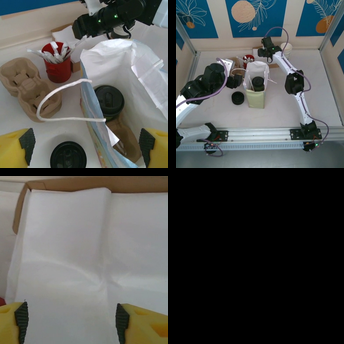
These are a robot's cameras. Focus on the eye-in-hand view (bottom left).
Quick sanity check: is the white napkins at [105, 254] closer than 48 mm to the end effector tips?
no

